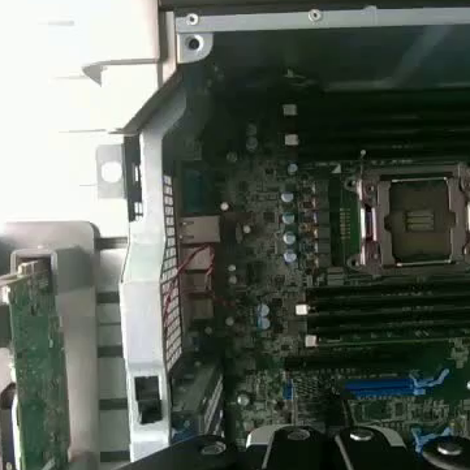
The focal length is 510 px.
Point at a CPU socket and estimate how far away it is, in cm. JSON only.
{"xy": [418, 210], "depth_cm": 36.0}
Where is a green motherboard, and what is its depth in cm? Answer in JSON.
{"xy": [409, 268], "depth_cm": 36.0}
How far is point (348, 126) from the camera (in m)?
0.357
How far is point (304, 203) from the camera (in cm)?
35.8
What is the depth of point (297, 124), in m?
0.351
